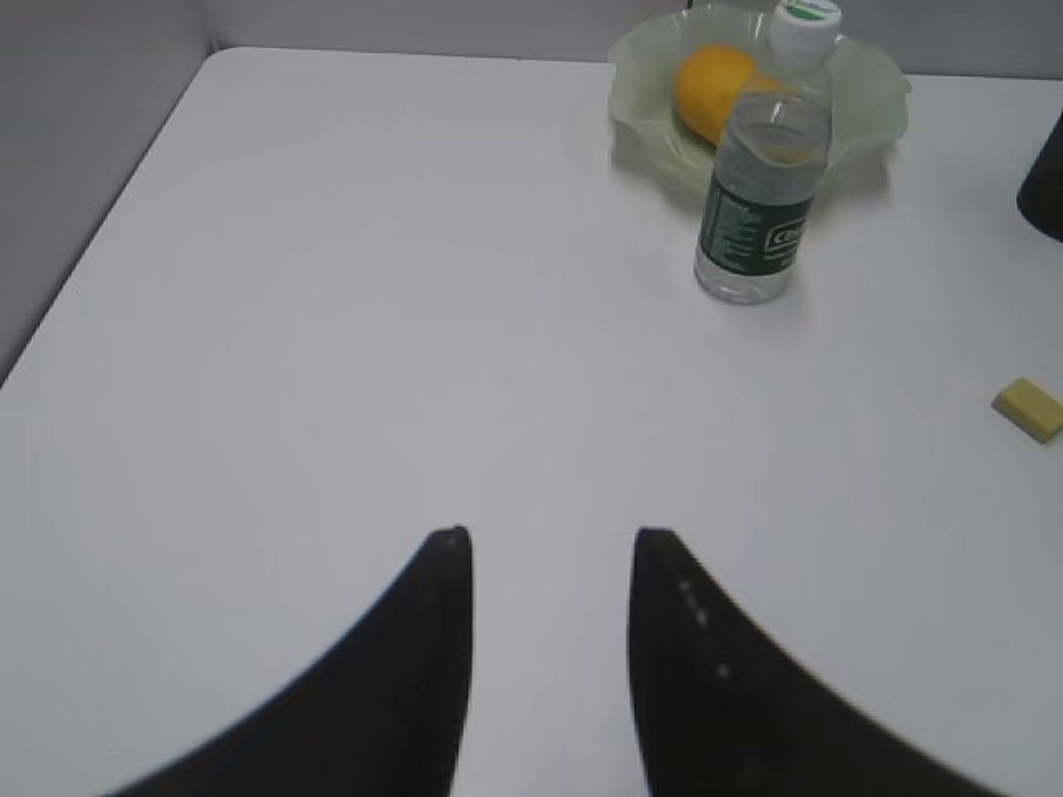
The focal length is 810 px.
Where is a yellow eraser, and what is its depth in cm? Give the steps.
Position in the image: (1020, 402)
Edges: (1018, 426), (1044, 391)
Span in pixels = sqrt((1044 - 1018)^2 + (426 - 391)^2) = 44 px
True span: about 2.3 cm
Depth = focal length * true span / span in pixels = 810 * 2.3 / 44 = 42.3 cm
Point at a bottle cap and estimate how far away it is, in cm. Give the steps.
Position in the image: (803, 32)
Edges: (769, 34), (837, 34)
Span in pixels = 837 - 769 = 68 px
True span: about 3.1 cm
Depth = focal length * true span / span in pixels = 810 * 3.1 / 68 = 36.9 cm
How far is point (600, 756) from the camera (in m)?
0.327
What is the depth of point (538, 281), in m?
0.514
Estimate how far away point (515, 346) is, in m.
0.477
